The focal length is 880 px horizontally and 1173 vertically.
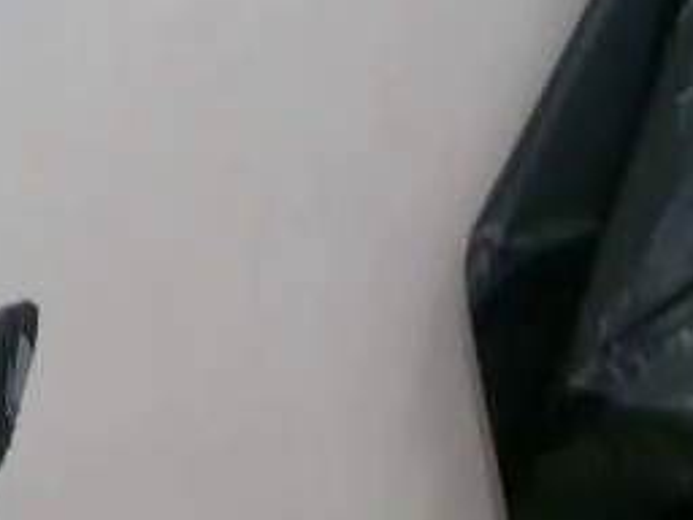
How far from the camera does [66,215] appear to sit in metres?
0.35

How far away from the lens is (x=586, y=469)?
1.269 feet

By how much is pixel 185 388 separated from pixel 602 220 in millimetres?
190

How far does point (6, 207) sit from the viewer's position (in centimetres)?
34.7

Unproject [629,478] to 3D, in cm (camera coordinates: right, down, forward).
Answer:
(12.4, 7.2, 38.2)

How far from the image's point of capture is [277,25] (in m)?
0.36

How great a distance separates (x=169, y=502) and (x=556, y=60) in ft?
0.74

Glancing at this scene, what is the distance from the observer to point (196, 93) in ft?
1.18

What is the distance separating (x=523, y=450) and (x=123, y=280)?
0.19 meters

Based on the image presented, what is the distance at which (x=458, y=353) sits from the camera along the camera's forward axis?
41.1cm

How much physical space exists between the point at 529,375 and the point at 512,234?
0.165 ft

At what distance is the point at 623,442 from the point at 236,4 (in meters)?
0.21

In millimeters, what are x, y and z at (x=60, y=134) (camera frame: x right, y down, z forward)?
(-113, -37, 347)

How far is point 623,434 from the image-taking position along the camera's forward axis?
0.37 meters

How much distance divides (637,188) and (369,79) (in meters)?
0.12

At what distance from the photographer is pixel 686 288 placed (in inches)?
14.01

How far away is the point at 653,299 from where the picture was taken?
36.0 centimetres

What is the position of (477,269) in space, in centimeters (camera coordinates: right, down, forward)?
(5.9, 0.4, 39.8)
